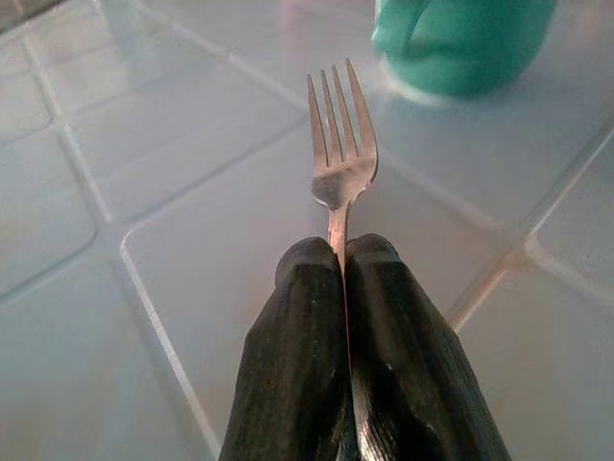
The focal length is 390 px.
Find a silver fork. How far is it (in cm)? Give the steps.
Position in the image: (343, 170)
Endpoints: (315, 167), (376, 165)
Apparent size = sqrt((376 - 315)**2 + (167 - 165)**2) = 61 px
True size ~ 2.2 cm
Depth = focal length * true size / apparent size = 390 * 2.2 / 61 = 14.1 cm
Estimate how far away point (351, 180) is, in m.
0.134
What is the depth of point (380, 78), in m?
0.207
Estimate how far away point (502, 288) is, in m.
0.112
